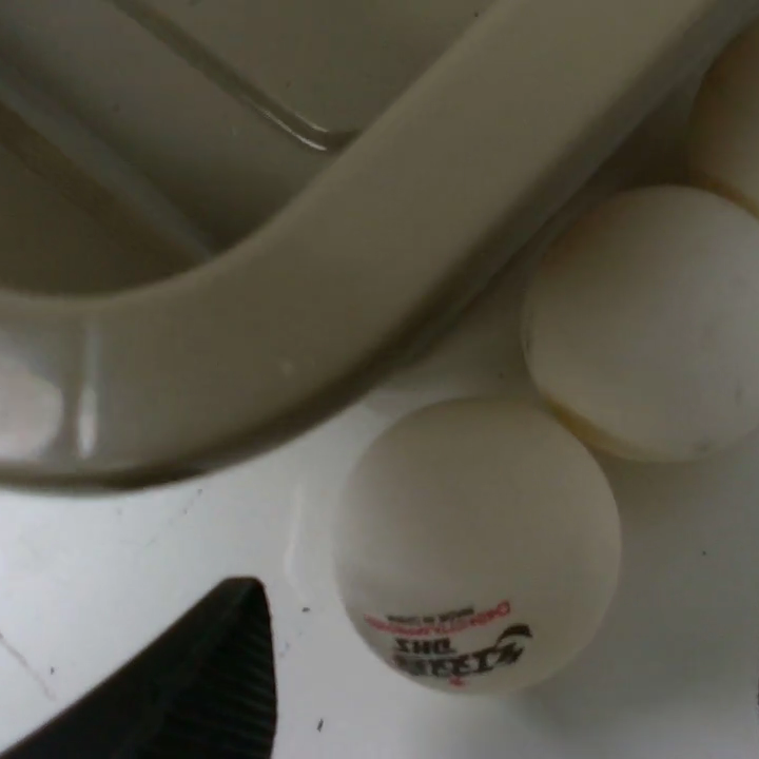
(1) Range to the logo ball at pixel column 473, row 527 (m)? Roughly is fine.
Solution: I'd estimate 0.12 m.
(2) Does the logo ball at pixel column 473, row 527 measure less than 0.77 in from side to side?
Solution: No.
